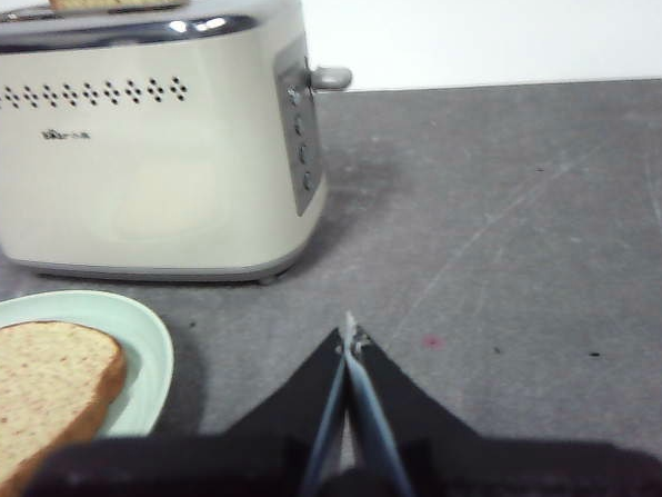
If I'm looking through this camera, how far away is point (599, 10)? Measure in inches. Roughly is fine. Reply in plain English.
The camera sees point (599, 10) at a depth of 25 inches.

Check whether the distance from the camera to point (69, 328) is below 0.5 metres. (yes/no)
yes

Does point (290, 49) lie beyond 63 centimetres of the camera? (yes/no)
no

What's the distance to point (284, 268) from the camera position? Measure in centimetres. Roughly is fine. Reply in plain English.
Relative to the camera, point (284, 268) sits at a depth of 37 centimetres.

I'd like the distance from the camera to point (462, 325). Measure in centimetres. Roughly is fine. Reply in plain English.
From where the picture was taken, point (462, 325) is about 31 centimetres away.

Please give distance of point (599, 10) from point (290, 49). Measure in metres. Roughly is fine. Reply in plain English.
A straight line from point (599, 10) to point (290, 49) would be 0.52 metres long.

